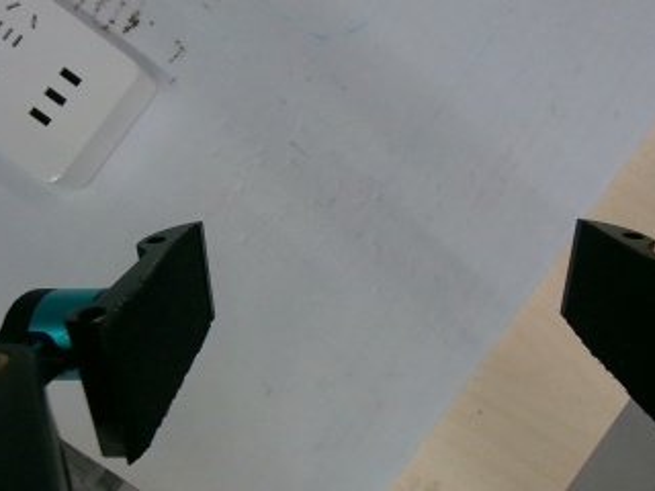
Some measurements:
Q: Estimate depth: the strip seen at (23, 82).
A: Depth: 25.3cm.
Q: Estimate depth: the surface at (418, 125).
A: Depth: 28.9cm.
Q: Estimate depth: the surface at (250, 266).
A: Depth: 28.7cm.
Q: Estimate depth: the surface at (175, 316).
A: Depth: 8.4cm.
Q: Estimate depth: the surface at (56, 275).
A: Depth: 28.3cm.
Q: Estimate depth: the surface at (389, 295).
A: Depth: 28.9cm.
